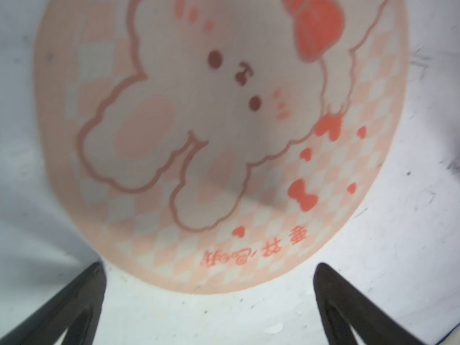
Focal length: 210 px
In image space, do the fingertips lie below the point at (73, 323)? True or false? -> False
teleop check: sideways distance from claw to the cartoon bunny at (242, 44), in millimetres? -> 12 millimetres to the right
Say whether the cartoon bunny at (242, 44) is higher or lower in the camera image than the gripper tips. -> Higher
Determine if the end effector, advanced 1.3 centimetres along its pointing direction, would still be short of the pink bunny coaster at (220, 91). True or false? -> True
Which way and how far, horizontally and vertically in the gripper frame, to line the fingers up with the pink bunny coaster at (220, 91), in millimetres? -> 3 millimetres to the right, 72 millimetres up
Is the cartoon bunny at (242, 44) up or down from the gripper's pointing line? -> Up
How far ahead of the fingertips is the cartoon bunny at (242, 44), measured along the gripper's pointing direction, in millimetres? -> 32 millimetres
